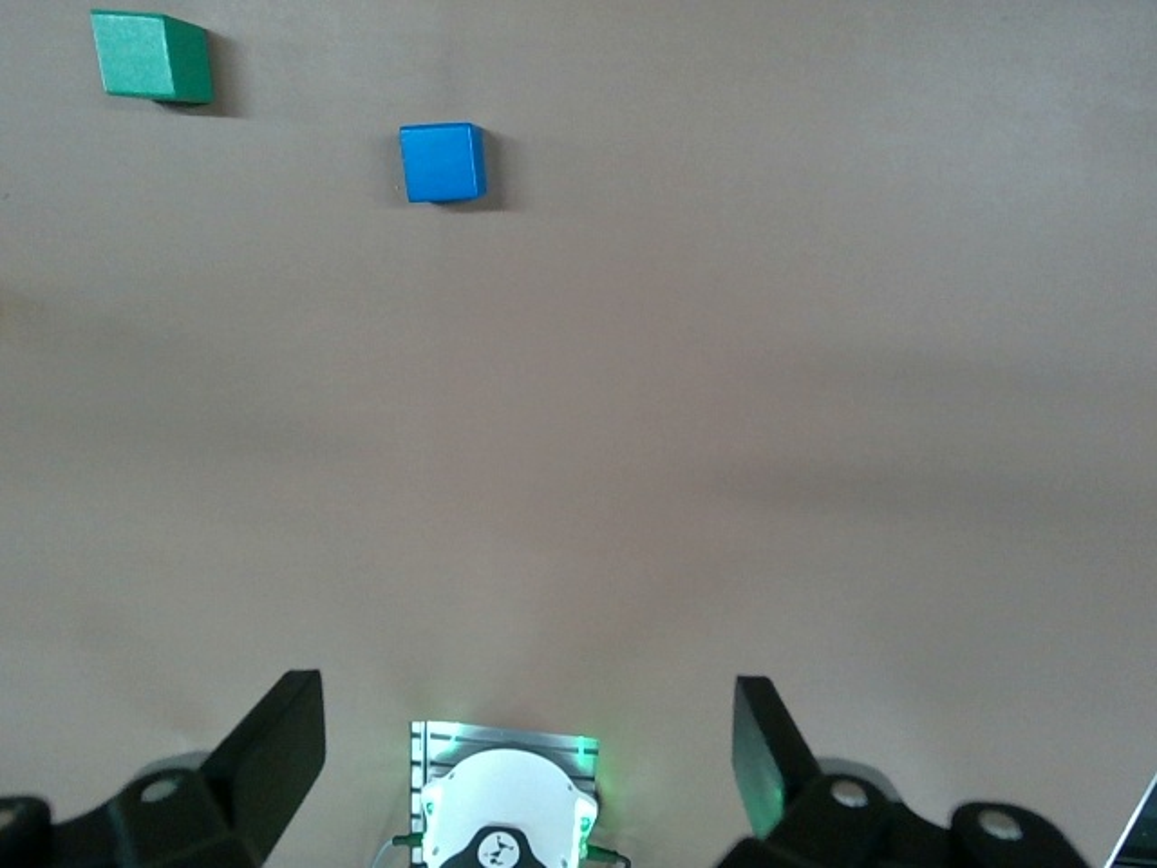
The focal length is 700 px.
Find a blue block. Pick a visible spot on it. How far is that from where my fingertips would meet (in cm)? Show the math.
Where the fingertips would meet: pixel (536, 691), depth ≈ 16.4 cm
Blue block: pixel (443, 161), depth ≈ 47.8 cm
Forward = object depth − fingertip depth = 47.8 − 16.4 = 31.4 cm
Right of the fingertips ≈ -8.5 cm
Down from the fingertips ≈ -24.8 cm
Straight-line distance = √(forward² + right² + down²) = √(31.4² + (-8.5)² + (-24.8)²) = 40.9 cm
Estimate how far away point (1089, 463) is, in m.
0.602
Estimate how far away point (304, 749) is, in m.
0.140
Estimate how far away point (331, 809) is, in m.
0.777
